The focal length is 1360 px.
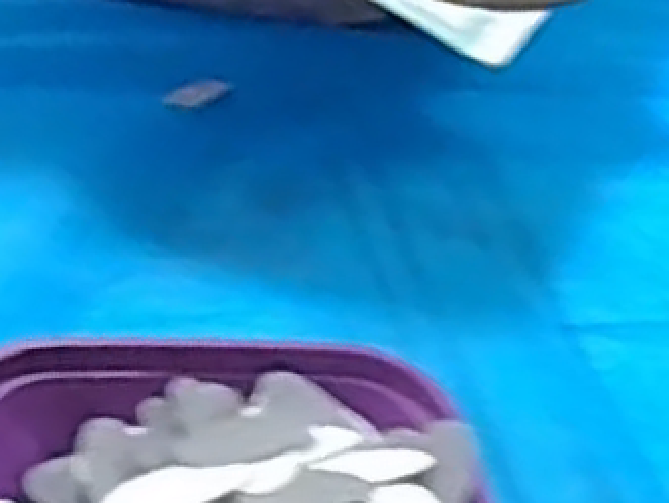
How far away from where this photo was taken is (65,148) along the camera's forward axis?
642mm

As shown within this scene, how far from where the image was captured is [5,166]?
0.62 metres

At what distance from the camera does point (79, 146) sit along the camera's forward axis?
0.65 meters

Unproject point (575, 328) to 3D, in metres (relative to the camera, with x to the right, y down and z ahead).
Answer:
(0.105, 0.034, 0.600)

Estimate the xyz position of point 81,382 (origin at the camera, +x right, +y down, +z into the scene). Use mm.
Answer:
(-89, 46, 476)

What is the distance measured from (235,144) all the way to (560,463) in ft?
0.79

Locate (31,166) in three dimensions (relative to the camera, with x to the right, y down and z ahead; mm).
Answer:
(-140, -39, 627)

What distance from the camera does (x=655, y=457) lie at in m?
0.53

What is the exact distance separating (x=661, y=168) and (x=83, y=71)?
0.30 metres

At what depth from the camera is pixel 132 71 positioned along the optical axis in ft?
2.33

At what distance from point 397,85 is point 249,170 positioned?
118mm

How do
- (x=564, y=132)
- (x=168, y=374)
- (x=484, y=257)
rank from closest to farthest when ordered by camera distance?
(x=168, y=374) → (x=484, y=257) → (x=564, y=132)

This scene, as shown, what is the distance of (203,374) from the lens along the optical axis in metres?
0.49

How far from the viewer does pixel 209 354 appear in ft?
1.63

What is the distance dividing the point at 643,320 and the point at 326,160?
172 millimetres

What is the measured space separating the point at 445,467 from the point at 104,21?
1.279 feet

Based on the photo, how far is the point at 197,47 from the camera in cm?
74.4

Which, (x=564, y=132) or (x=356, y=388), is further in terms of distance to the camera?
(x=564, y=132)

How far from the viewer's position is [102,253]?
0.59 meters

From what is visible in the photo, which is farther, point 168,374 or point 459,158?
point 459,158

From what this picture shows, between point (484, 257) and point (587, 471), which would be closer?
point (587, 471)

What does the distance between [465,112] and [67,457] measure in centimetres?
33.7

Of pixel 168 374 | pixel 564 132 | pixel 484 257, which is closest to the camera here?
pixel 168 374
